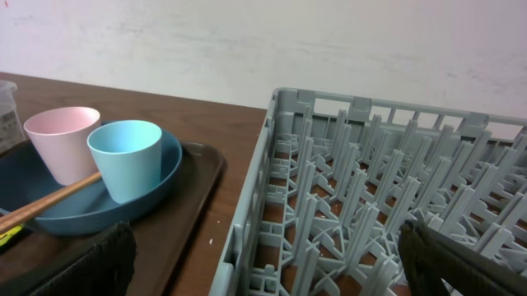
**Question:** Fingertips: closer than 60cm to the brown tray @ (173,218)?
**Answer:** Yep.

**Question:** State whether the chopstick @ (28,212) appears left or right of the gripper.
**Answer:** Relative to the gripper, the chopstick @ (28,212) is on the left.

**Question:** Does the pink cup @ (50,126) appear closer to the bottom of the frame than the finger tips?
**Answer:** Nope.

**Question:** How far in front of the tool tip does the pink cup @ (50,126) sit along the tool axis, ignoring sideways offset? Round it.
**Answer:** The pink cup @ (50,126) lies ahead of the gripper tips, along the gripper axis, by 23cm.

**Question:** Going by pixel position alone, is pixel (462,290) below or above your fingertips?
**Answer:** In the picture, pixel (462,290) is below the fingertips.

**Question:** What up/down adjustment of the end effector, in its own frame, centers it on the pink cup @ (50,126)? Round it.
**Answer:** The gripper's vertical error to the pink cup @ (50,126), expressed in its own frame, is 4cm down.

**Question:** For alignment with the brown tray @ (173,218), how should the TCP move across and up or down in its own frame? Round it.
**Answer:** The in-plane displacement from the gripper axis to the brown tray @ (173,218) amounts to 11cm left and 14cm down.

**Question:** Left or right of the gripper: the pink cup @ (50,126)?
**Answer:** To line up with the pink cup @ (50,126), the gripper must shift left.

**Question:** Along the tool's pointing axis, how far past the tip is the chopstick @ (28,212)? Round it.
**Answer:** The approach depth from the fingertips to the chopstick @ (28,212) is about 11cm.

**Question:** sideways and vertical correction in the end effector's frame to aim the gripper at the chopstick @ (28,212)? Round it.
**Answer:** In the end effector's frame, pointing the fingers straight at the chopstick @ (28,212) calls for a shift of 20cm left and 8cm down.

